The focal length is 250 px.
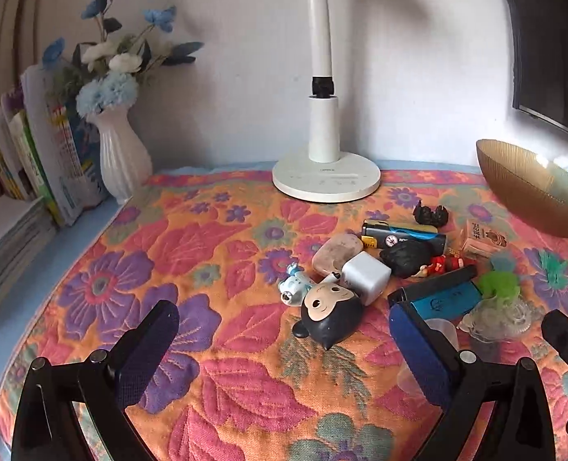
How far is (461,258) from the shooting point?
189 millimetres

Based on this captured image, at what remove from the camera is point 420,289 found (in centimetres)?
15.6

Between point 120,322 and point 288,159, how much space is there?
0.324 m

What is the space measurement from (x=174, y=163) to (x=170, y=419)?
0.472 m

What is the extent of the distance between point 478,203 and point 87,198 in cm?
65.5

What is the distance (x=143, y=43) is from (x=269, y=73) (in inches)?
8.96

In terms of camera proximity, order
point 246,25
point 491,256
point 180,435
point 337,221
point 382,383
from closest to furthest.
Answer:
point 180,435 → point 382,383 → point 491,256 → point 337,221 → point 246,25

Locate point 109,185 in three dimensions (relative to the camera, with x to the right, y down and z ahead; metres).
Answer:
(-0.287, -0.074, 0.339)

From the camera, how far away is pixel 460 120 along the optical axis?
0.376 m

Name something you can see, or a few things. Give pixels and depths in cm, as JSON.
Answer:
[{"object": "round-headed black toy", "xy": [332, 315], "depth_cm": 13.7}]

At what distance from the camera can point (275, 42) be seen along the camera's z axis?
337 mm

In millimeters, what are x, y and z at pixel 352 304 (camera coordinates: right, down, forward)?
(41, 44, 142)

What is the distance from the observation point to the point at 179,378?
134mm

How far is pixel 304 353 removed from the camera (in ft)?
0.493

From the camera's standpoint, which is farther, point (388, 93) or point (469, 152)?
point (469, 152)

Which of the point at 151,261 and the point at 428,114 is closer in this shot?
the point at 151,261

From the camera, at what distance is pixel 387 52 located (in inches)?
12.95

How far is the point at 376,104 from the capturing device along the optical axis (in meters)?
0.388
